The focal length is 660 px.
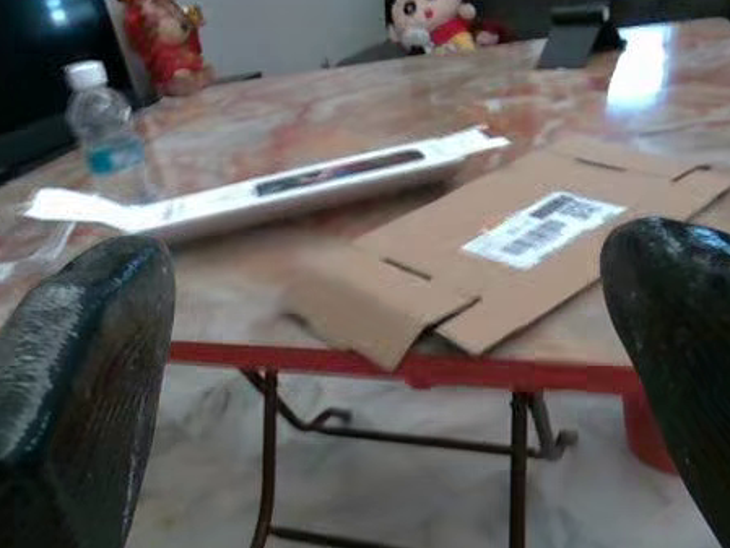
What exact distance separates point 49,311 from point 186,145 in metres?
0.762

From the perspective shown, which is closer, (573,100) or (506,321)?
(506,321)

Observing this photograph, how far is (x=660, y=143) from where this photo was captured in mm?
503

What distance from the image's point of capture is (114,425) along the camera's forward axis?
0.224 feet

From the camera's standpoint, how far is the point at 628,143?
515 millimetres

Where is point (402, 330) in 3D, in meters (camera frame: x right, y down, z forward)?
(0.016, 0.026, 0.301)

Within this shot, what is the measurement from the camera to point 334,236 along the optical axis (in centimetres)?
44.5

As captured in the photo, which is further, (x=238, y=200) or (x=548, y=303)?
(x=238, y=200)

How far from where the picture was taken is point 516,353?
28.8 cm

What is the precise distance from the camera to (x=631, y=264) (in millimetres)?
94

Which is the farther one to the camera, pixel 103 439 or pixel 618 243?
pixel 618 243

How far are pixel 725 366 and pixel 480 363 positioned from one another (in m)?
0.218

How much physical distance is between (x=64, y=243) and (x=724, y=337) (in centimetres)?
54.6

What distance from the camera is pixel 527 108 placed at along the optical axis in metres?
0.665

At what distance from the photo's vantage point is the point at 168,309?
0.096 metres

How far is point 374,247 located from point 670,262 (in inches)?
11.75

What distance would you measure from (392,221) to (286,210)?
0.094 metres

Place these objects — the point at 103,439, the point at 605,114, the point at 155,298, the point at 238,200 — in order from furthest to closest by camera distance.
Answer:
the point at 605,114, the point at 238,200, the point at 155,298, the point at 103,439

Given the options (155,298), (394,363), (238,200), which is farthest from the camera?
(238,200)

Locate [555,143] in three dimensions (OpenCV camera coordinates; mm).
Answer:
(139, -96, 497)

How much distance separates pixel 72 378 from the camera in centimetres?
6.0

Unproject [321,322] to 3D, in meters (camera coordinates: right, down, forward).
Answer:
(-0.022, 0.024, 0.323)

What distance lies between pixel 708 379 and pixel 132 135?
0.598 meters
